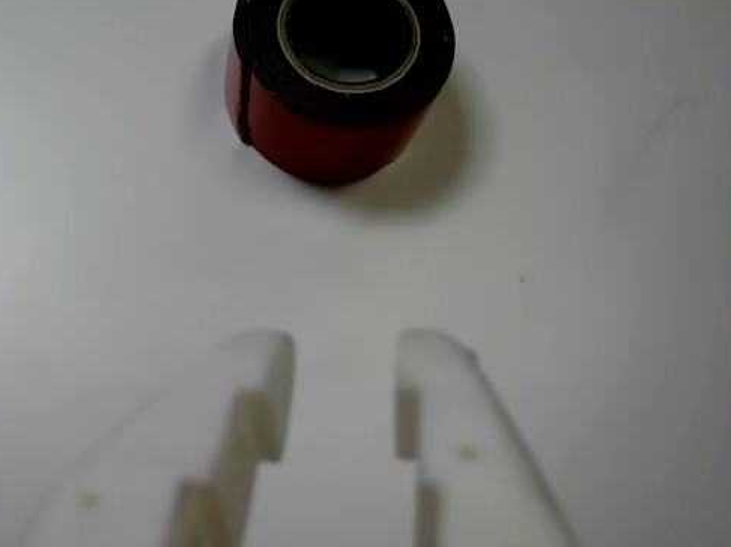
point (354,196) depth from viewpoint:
22.7 centimetres
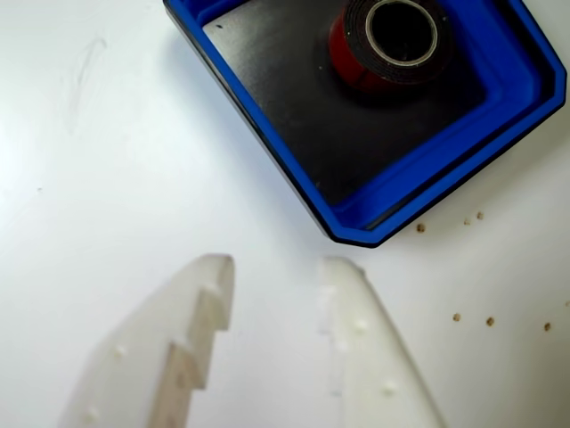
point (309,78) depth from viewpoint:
15.8 centimetres
